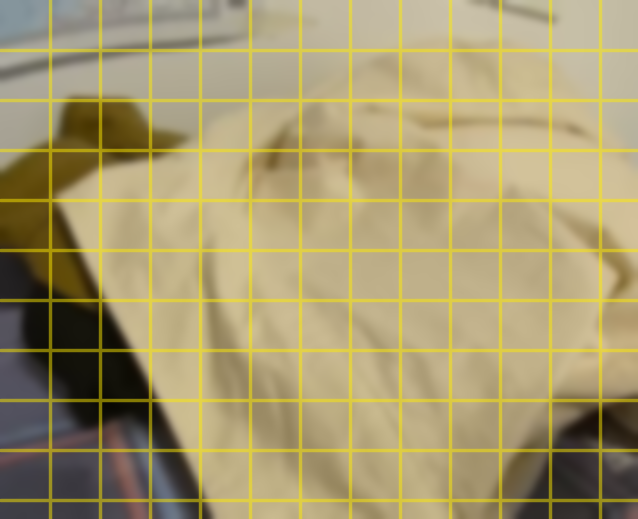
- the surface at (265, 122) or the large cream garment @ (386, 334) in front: The large cream garment @ (386, 334).
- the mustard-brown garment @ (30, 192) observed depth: 227 mm.
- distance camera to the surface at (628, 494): 192 mm.
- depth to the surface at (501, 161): 242 mm.
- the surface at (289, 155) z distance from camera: 243 mm.
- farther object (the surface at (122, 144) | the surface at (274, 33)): The surface at (274, 33).
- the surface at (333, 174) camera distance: 230 mm.
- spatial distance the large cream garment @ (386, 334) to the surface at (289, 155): 105 mm.
